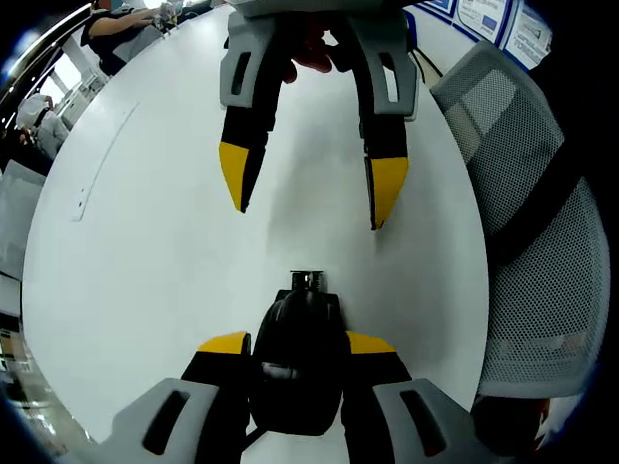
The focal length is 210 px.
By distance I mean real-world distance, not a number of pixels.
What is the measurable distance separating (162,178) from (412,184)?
0.292 m

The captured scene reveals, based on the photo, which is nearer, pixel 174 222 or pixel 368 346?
pixel 368 346

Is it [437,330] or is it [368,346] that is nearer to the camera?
[368,346]

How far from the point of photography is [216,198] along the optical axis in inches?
7.74

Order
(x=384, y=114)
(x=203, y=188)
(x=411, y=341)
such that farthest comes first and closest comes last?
(x=203, y=188) → (x=411, y=341) → (x=384, y=114)

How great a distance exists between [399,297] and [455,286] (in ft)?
0.217

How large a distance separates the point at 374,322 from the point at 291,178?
0.507 ft

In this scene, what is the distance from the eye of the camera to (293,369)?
0.071 metres

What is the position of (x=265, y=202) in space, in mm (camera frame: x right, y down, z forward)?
(-41, -28, 193)

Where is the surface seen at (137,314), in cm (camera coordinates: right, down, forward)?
(-18.6, 8.8, 15.8)

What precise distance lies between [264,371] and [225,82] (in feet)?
0.498

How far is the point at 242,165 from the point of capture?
4.79 inches

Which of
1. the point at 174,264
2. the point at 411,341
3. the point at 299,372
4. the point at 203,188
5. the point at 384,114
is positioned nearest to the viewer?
the point at 299,372

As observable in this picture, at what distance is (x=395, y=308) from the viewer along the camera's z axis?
0.541ft

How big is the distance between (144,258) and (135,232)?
4.1 centimetres

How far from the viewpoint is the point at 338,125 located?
0.224 meters

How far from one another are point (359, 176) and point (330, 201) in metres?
0.042

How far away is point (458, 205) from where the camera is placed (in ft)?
0.631

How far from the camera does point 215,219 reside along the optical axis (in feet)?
0.622

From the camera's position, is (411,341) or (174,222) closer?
(411,341)

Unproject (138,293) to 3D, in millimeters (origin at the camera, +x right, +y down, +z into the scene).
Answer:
(-185, 66, 165)

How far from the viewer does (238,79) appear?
3.78 inches

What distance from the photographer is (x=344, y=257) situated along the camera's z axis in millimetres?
178
